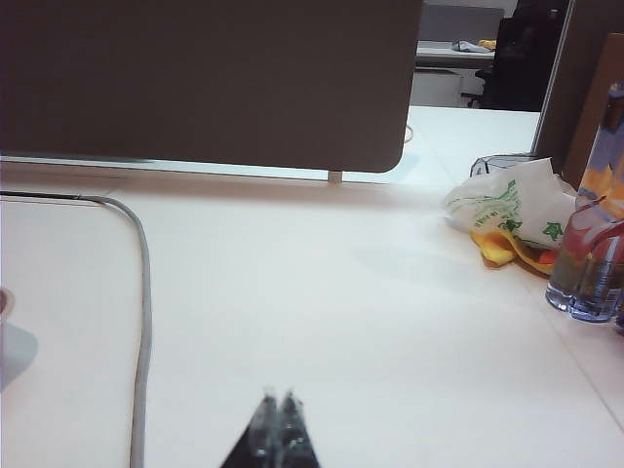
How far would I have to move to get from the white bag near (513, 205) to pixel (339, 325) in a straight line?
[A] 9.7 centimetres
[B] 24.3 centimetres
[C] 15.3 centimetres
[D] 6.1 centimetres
B
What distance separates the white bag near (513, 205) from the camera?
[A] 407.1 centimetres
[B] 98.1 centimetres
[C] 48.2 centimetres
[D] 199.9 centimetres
C
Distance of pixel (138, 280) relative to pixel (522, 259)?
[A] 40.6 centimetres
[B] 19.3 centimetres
A
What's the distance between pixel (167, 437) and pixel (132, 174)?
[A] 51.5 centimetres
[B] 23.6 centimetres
A
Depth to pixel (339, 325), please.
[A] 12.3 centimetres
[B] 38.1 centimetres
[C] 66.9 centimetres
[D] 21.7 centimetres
B
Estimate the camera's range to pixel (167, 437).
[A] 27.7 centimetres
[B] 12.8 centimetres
A
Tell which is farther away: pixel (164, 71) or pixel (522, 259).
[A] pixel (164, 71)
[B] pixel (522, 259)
A
